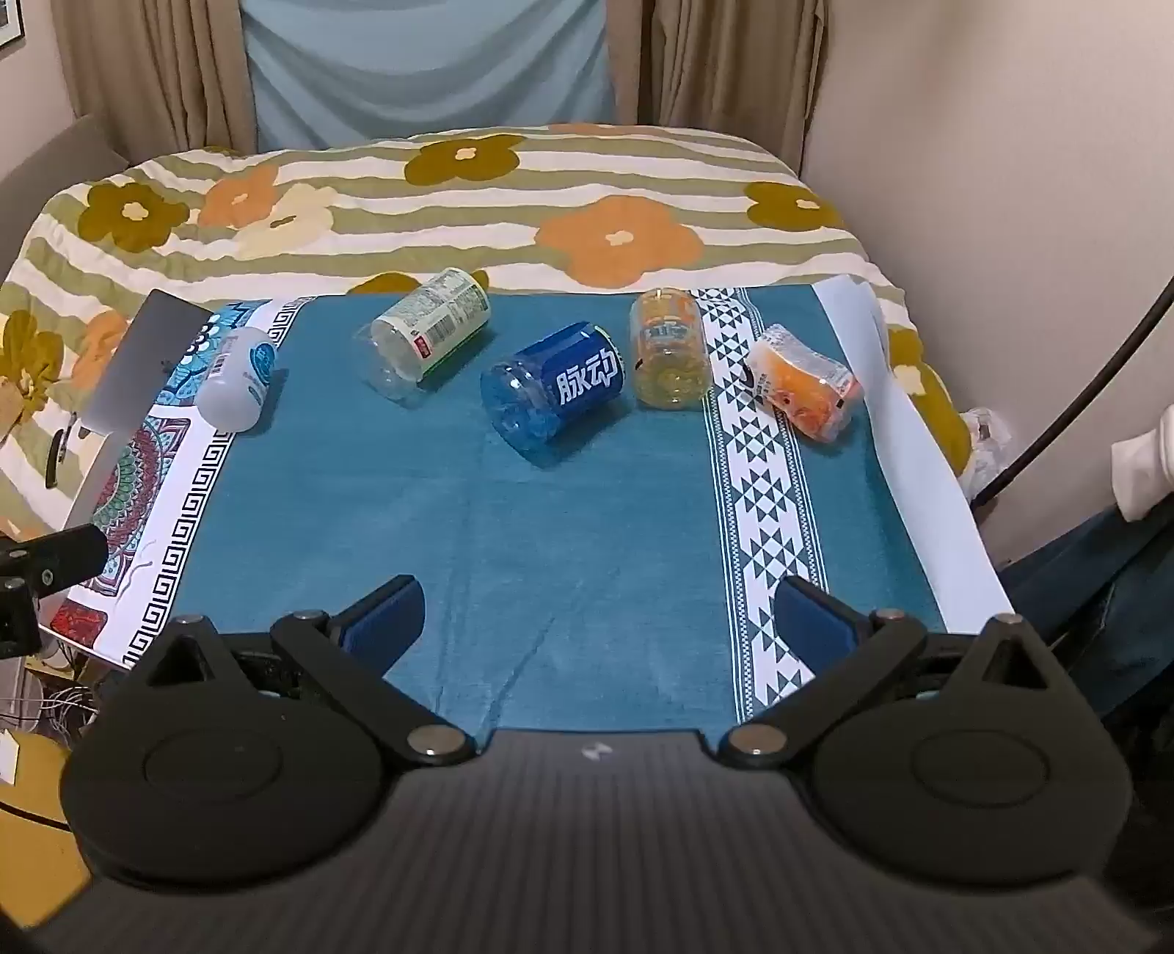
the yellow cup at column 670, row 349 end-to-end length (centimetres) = 9.5
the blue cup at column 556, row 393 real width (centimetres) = 5.8
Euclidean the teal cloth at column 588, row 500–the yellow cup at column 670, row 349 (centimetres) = 11.9
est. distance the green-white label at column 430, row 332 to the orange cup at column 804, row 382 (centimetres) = 27.7
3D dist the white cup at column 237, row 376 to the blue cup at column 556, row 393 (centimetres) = 25.6
